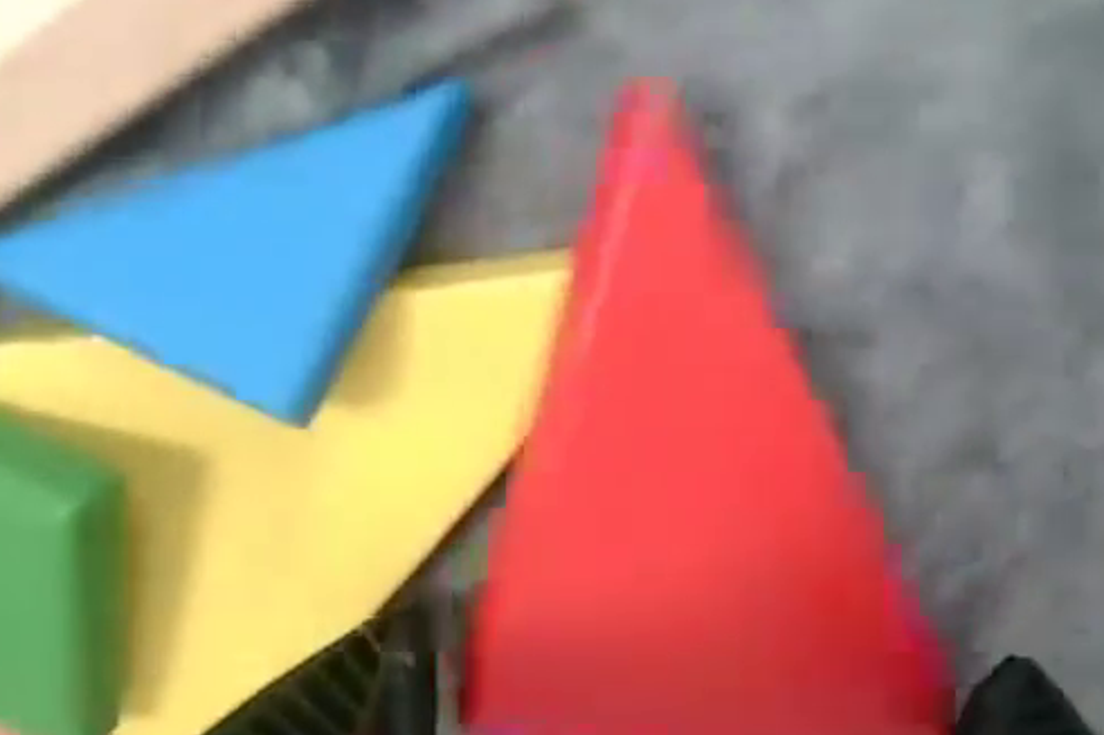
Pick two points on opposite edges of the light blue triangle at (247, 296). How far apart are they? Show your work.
Real size ≈ 2.3 cm
Edge pixels: (205, 162), (286, 420)
Apparent size = √((286 - 205)² + (420 - 162)²) = 270 px
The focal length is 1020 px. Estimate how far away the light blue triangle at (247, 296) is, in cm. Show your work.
Depth = focal length × real size / apparent size = 1020 × 2.3 / 270 = 8.7 cm
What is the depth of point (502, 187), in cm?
10.0
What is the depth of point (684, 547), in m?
0.11
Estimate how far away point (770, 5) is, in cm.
9.4
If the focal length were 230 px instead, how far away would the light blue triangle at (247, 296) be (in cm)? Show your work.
Depth = focal length × real size / apparent size = 230 × 2.3 / 270 = 2.0 cm
